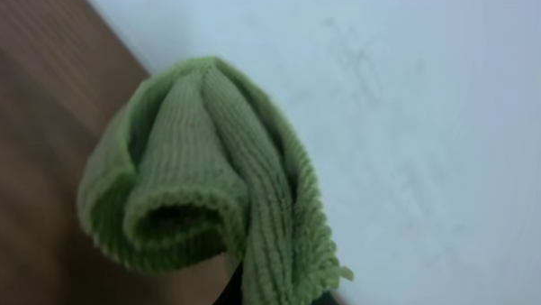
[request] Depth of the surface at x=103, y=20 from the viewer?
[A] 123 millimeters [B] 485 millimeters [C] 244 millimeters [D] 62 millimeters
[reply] C
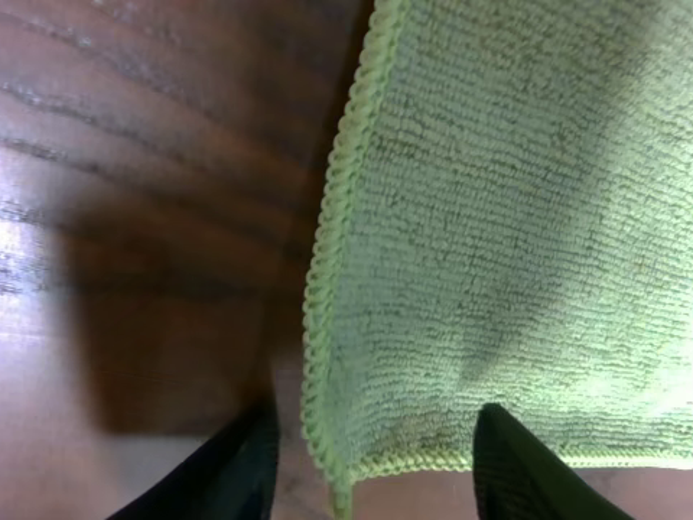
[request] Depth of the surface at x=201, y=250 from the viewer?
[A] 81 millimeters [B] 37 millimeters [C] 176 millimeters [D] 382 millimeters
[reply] A
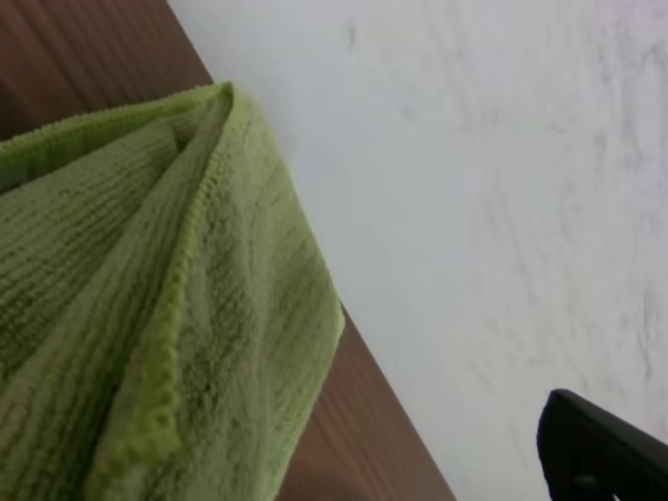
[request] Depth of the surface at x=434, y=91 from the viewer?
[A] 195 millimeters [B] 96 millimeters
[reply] A
